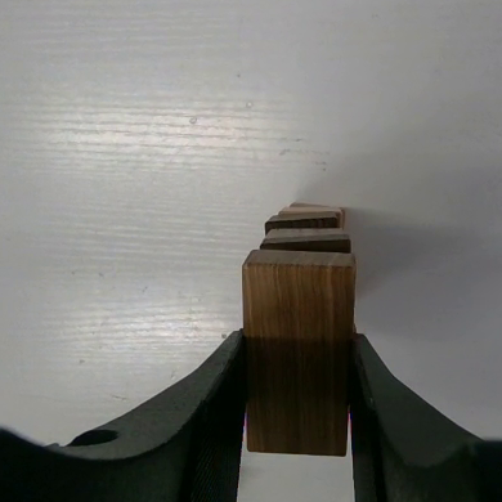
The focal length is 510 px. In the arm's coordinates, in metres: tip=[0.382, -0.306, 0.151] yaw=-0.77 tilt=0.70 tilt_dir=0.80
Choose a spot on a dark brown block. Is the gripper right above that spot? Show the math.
Dark brown block: pixel (297, 292)
Where the gripper would land: (299, 339)
Offset right in the image ≈ 0.000 m
Offset up in the image ≈ 0.016 m
Image right, in the arm's axes = (cos(yaw), sin(yaw)) = (cos(-0.77), sin(-0.77)) = (0.718, -0.696)
Image up, in the arm's axes = (-sin(yaw), cos(yaw)) = (0.696, 0.718)
Move = offset right · image right + offset up · image up = 0.000 · (0.718, -0.696) + 0.016 · (0.696, 0.718) = (0.011, 0.011) m
Target = tip + move = (0.382, -0.306) + (0.011, 0.011) = (0.393, -0.295) m
Length of the move = √(0.011² + 0.011²) = 0.016 m
Lined up (within 0.02 m)? 0.016 < 0.02, so yes
